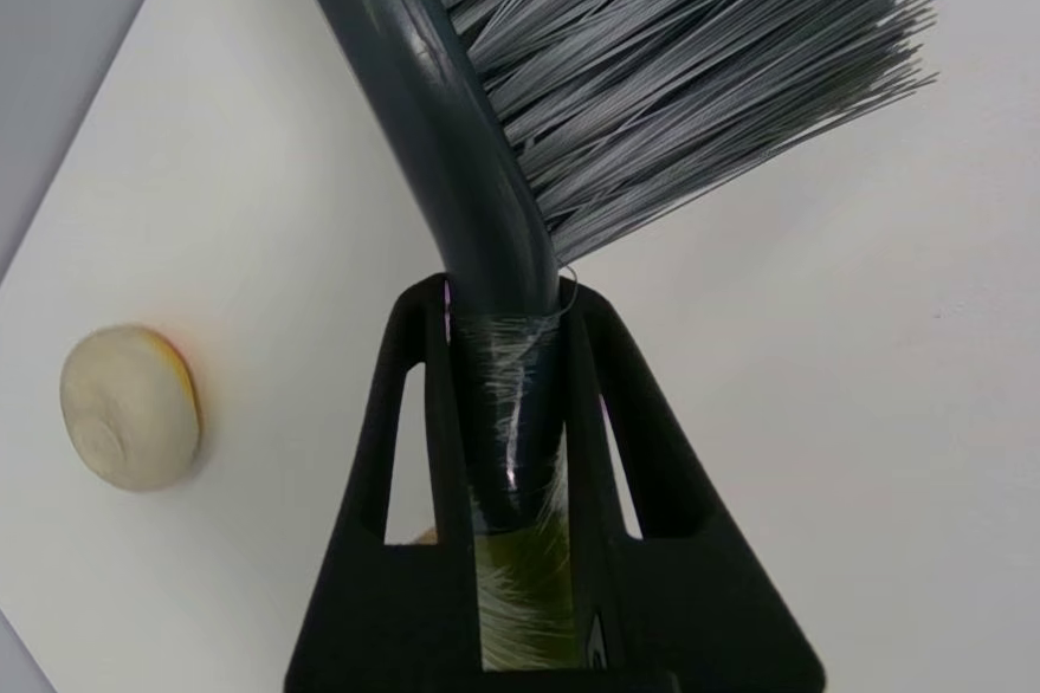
Left/right direction to push the pale bun to the bristles: right.
Pushing the pale bun to the bristles moves it, in depth from the camera, closer
Considering only the image's vertical axis, the way the bristles lies from the pale bun is up.
